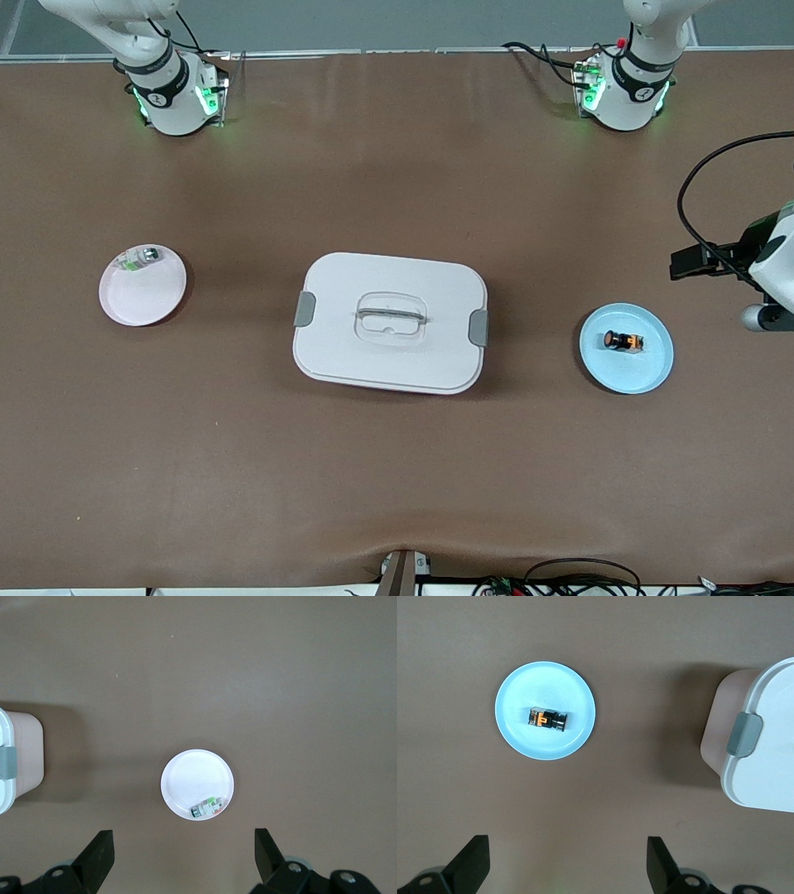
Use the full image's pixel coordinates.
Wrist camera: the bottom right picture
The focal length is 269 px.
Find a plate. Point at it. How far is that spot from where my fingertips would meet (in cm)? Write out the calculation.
Where the fingertips would meet: pixel (568, 851), depth ~ 16.4 cm
Plate: pixel (545, 684), depth ~ 49.4 cm
Ahead = object depth - fingertip depth = 49.4 - 16.4 = 33.0 cm
Right of the fingertips ~ -6.3 cm
Down from the fingertips ~ -18.2 cm
Straight-line distance = sqrt(ahead**2 + right**2 + down**2) = sqrt(33.0**2 + (-6.3)**2 + (-18.2)**2) = 38.2 cm
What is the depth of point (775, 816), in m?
0.628
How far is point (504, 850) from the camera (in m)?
0.614
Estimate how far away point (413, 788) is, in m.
0.552
